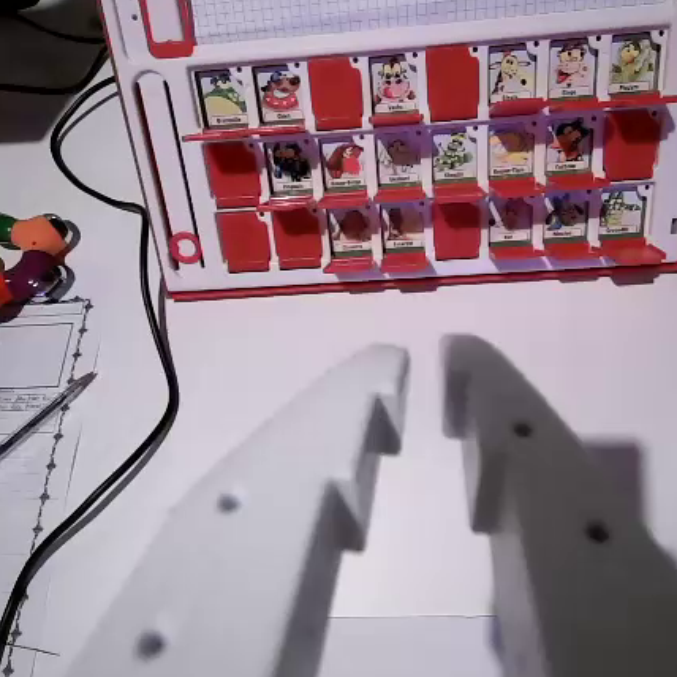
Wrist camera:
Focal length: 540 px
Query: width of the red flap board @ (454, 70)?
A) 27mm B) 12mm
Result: A) 27mm
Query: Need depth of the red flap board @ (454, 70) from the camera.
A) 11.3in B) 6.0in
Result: A) 11.3in
